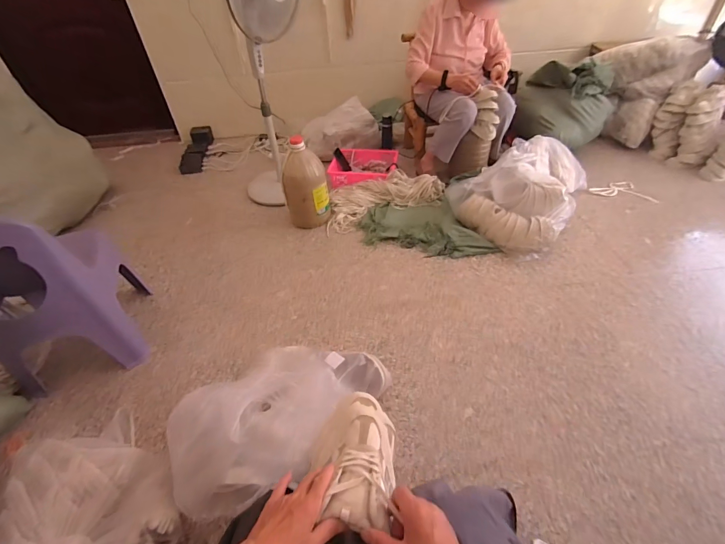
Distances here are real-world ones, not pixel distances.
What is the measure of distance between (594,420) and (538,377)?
17.2cm

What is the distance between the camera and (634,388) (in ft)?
3.434

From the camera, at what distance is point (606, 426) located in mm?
980

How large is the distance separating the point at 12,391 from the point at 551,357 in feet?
5.437

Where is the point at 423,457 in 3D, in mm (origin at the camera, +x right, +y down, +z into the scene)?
(161, 488, 945)

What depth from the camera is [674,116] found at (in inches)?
77.50

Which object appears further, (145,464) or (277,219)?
(277,219)

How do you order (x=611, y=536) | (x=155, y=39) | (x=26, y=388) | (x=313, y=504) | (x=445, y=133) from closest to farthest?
(x=313, y=504)
(x=611, y=536)
(x=26, y=388)
(x=445, y=133)
(x=155, y=39)

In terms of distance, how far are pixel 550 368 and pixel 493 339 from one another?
7.23 inches

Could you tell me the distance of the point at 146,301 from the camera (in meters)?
1.386

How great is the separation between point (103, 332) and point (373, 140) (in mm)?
1693

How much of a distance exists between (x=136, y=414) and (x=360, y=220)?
3.697 feet

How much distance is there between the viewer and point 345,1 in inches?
79.61

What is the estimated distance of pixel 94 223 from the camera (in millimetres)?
1739

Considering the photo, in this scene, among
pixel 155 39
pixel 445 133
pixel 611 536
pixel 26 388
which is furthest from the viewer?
pixel 155 39

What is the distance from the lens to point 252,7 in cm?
131.5

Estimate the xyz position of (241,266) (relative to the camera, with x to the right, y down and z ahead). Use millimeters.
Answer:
(-514, -24, 1524)

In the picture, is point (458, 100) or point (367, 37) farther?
point (367, 37)

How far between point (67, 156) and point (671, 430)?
2476mm

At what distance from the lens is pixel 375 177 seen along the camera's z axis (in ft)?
6.092

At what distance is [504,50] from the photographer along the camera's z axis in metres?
1.779

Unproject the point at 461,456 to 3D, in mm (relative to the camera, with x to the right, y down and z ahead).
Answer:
(260, 484, 943)

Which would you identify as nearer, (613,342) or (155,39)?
(613,342)
